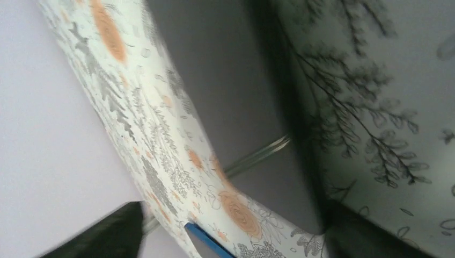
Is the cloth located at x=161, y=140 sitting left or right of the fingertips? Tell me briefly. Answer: Measured against the claw, the cloth located at x=161, y=140 lies left.
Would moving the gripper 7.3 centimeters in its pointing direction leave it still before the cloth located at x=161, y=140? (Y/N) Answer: Y
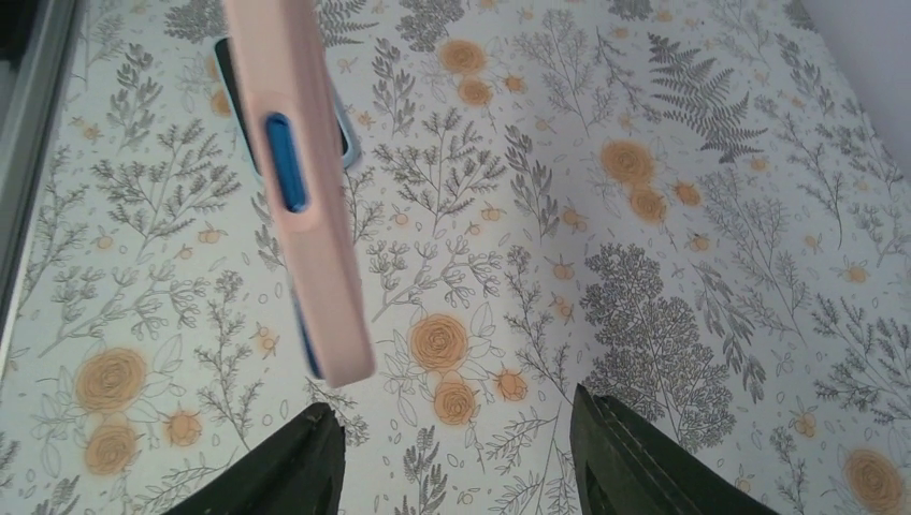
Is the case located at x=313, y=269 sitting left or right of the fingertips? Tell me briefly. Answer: Measured against the claw, the case located at x=313, y=269 lies left.
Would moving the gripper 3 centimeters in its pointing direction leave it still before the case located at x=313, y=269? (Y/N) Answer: N
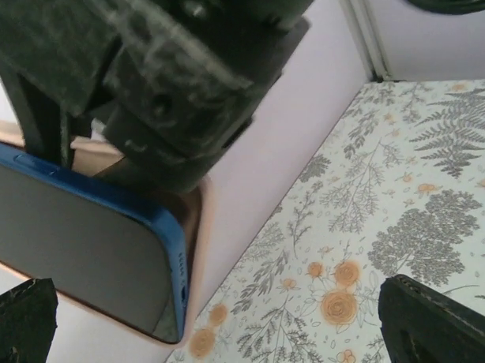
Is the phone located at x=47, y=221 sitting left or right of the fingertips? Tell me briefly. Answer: Measured against the claw, the phone located at x=47, y=221 lies left.
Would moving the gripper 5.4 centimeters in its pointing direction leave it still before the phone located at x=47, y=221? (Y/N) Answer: N
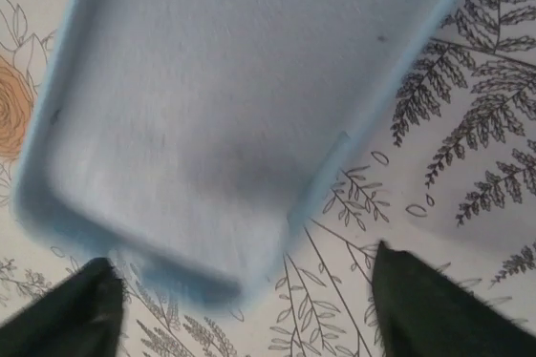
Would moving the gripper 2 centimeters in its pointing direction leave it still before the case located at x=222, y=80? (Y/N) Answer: Y
